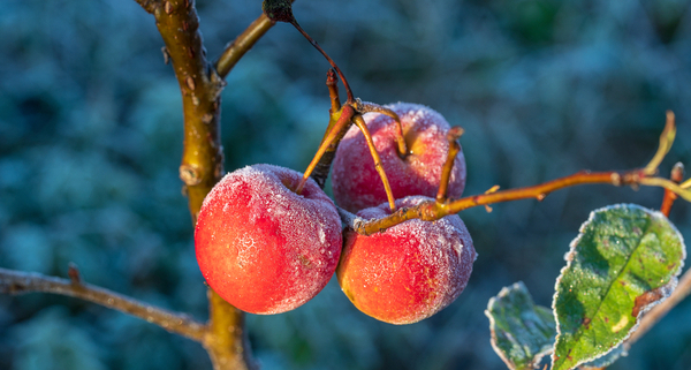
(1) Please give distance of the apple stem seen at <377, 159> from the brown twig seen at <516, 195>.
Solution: approx. 0.059 meters
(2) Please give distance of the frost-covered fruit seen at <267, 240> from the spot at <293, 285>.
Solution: approx. 0.017 meters
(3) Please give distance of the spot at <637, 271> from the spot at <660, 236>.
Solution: approx. 0.013 meters
